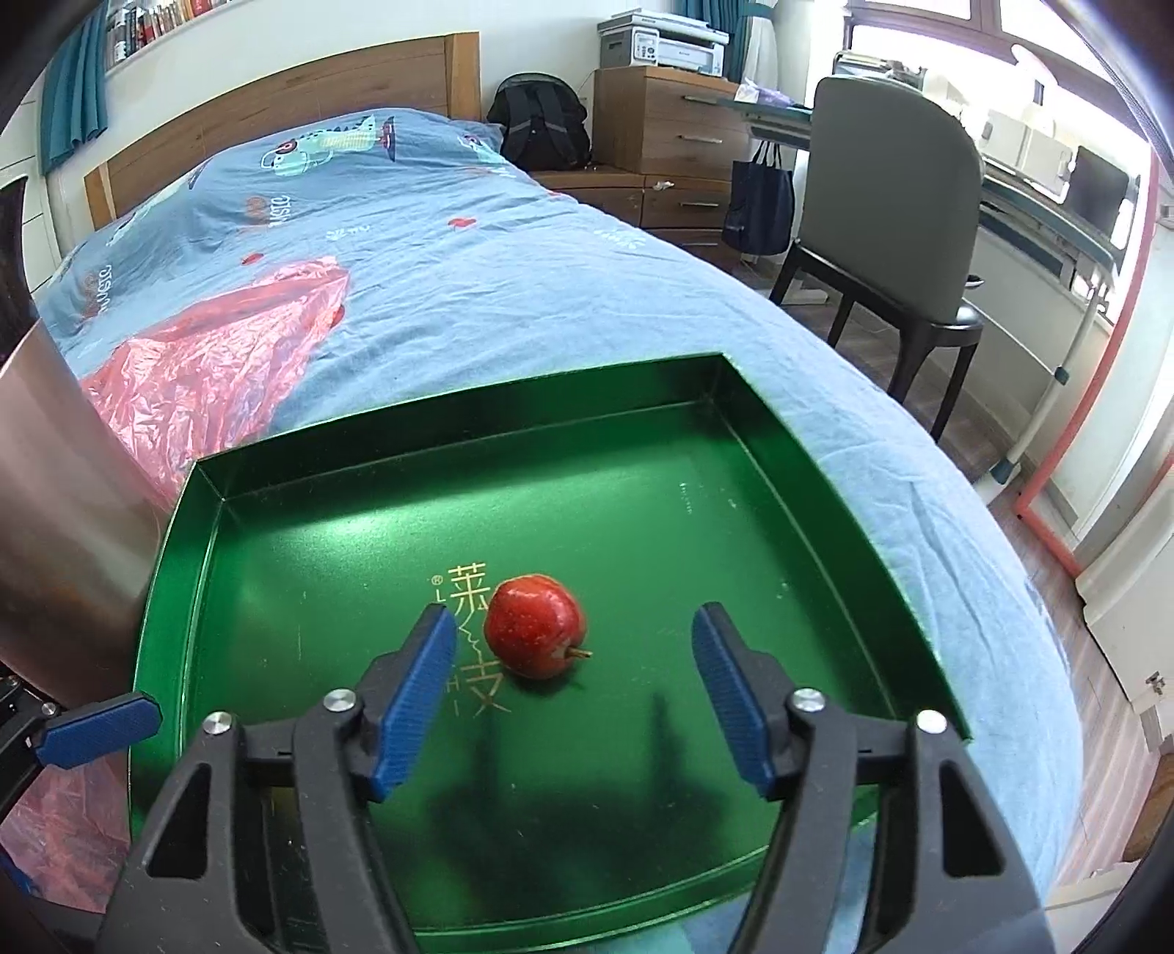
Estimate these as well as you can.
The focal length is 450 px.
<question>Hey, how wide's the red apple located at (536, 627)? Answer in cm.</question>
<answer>I'd say 3.1 centimeters.</answer>
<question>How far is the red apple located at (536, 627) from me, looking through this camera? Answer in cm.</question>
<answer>Its depth is about 13.4 centimeters.</answer>
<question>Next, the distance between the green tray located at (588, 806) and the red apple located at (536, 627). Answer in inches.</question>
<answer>Somewhere around 2.5 inches.</answer>
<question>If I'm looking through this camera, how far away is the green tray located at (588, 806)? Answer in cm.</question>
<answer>Roughly 12.0 centimeters from the viewpoint.</answer>
